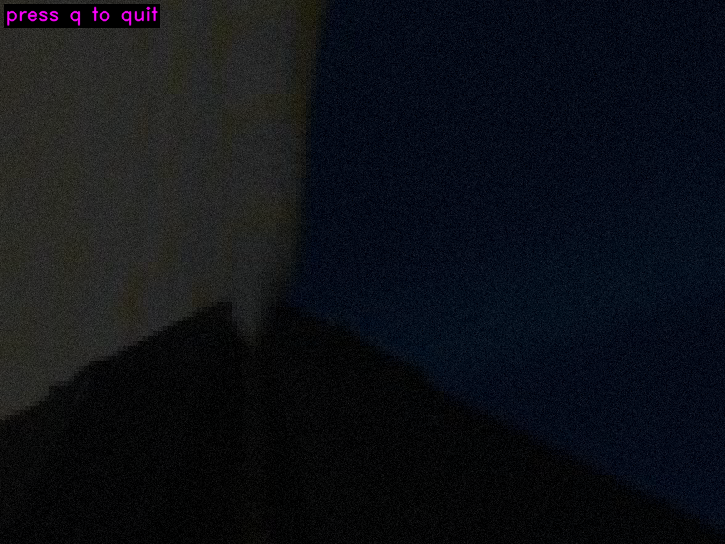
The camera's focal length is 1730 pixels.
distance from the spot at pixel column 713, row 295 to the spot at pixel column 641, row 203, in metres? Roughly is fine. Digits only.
0.02

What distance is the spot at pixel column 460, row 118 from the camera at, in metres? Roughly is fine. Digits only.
0.28

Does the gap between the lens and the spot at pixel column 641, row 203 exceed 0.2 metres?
Yes.

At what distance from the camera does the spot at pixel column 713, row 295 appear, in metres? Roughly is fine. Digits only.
0.28

